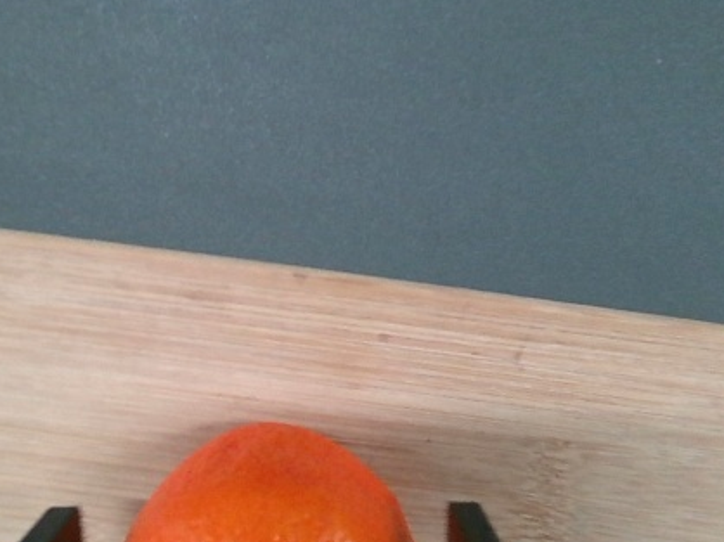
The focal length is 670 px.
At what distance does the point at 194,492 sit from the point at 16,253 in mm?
85

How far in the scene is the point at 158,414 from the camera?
17.3 centimetres

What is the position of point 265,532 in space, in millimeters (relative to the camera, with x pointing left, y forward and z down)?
(18, 124, 49)

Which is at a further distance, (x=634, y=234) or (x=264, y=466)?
(x=634, y=234)

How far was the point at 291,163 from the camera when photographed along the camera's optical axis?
0.616ft

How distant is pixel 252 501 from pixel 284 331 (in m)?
0.06

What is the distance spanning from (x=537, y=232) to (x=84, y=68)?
0.442 feet

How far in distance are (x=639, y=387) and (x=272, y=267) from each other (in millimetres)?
101

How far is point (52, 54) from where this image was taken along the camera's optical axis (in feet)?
0.60

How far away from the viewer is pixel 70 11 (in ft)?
0.60

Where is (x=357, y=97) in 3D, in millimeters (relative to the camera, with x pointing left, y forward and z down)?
(2, 189, -48)

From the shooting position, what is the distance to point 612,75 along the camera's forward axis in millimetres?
194

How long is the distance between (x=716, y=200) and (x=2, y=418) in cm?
20.6

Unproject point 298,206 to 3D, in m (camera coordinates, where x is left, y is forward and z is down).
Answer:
(0.018, 0.188, -0.018)

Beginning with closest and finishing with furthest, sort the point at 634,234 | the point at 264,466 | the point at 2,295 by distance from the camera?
1. the point at 264,466
2. the point at 2,295
3. the point at 634,234

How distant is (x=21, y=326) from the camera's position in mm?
170

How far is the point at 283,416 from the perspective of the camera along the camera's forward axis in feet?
0.57

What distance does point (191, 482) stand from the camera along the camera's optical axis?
136mm

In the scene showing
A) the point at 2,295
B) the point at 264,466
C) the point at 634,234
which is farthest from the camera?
the point at 634,234

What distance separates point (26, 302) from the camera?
0.17m

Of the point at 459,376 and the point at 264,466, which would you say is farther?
the point at 459,376

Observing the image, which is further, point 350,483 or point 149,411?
point 149,411

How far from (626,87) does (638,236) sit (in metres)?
0.04
